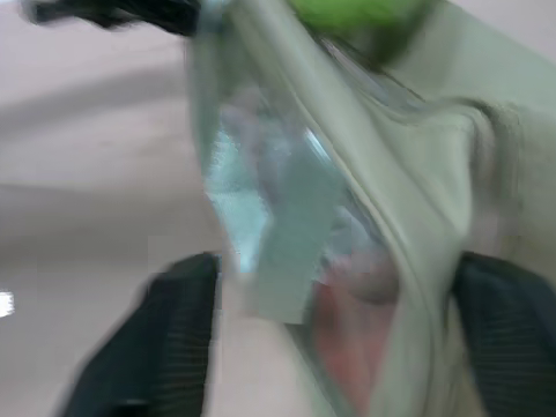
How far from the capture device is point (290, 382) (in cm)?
21.6

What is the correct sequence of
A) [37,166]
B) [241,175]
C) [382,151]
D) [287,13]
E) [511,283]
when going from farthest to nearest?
[37,166] > [241,175] > [287,13] > [382,151] > [511,283]

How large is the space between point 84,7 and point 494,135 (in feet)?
0.81

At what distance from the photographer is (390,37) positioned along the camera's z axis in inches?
5.52

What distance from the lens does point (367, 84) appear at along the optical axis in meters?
0.13

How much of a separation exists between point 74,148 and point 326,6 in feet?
0.95

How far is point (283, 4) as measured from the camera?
0.14 m

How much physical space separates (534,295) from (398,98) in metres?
0.07

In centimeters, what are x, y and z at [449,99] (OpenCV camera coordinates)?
(4.2, -2.7, 11.1)

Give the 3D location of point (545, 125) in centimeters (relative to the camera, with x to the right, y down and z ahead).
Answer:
(6.1, -1.9, 10.1)

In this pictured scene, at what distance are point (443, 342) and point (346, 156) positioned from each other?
4.5 centimetres

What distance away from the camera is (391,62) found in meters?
0.14

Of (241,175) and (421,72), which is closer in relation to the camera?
(421,72)

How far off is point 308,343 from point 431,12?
14.4 centimetres

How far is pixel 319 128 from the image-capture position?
114 mm

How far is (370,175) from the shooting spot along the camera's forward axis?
0.10m

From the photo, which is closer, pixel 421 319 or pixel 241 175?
pixel 421 319

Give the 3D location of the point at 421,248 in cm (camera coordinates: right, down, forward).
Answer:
(2.8, 0.8, 8.9)

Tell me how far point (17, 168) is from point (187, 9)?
0.20 meters

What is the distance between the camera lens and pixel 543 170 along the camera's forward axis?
4.06 inches

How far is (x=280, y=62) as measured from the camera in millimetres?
134

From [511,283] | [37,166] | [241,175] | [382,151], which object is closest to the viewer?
[511,283]

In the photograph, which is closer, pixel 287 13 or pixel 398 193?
pixel 398 193
